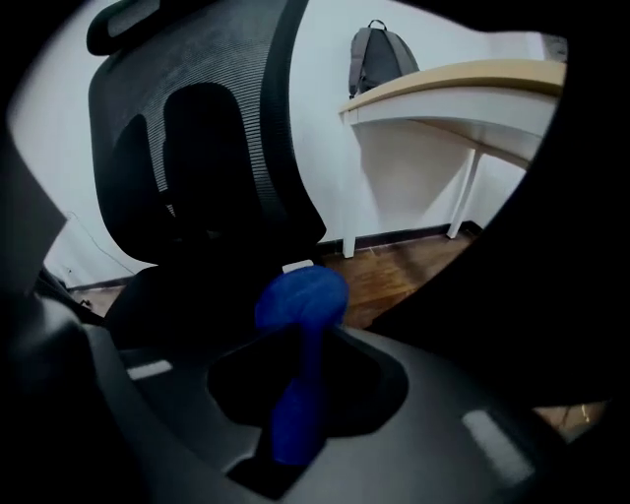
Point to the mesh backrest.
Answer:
(197, 119)

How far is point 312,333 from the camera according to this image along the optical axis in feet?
0.311

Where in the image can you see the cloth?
[299,304]

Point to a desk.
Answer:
[473,85]

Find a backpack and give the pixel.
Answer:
(378,54)

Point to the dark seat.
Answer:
(186, 294)
